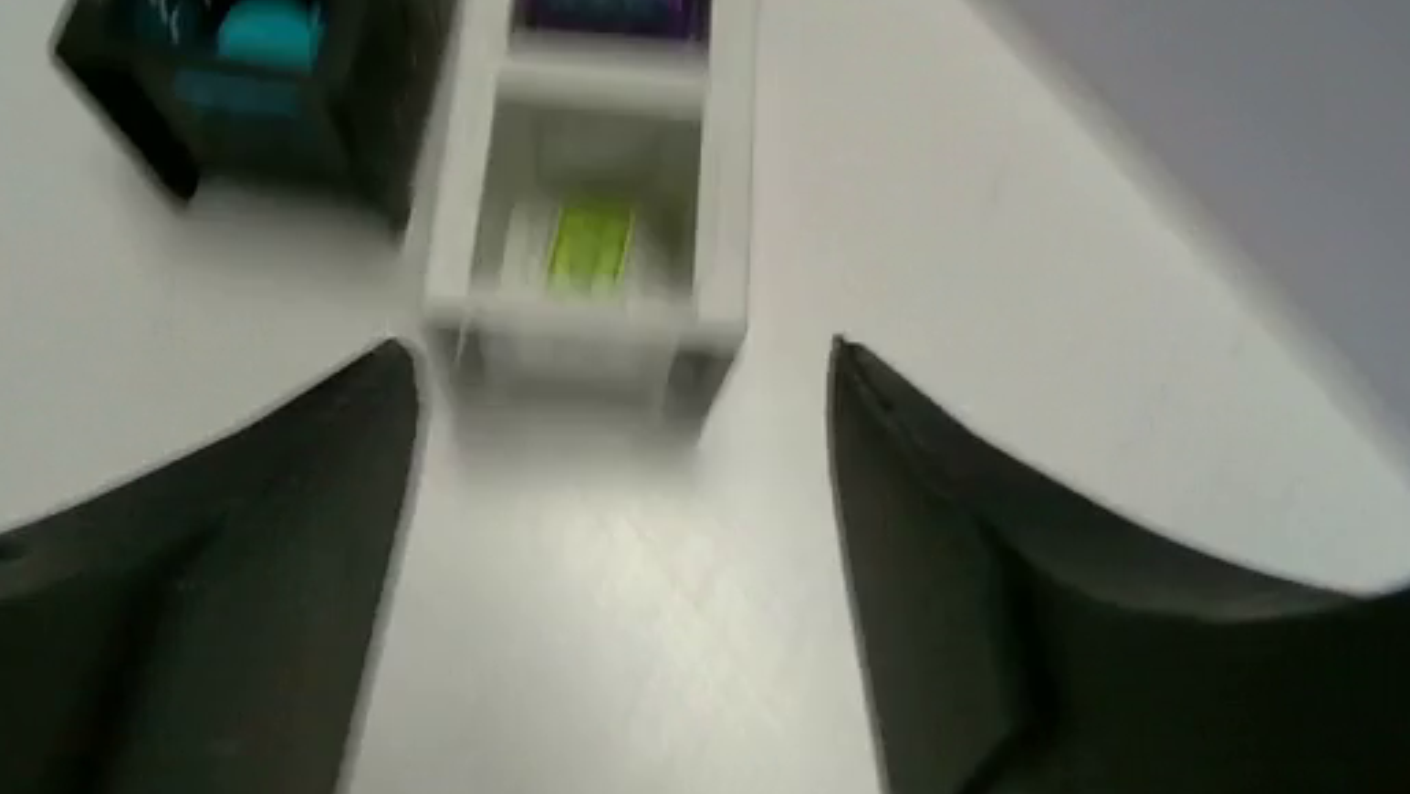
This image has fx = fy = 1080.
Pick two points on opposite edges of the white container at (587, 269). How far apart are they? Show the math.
Actual size ~ 10.3 cm
Opposite edges: (448, 122), (751, 149)
Size in pixels = sqrt((751 - 448)**2 + (149 - 122)**2) = 304 px
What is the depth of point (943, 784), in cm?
9.1
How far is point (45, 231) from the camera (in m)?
0.48
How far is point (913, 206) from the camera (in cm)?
50.4
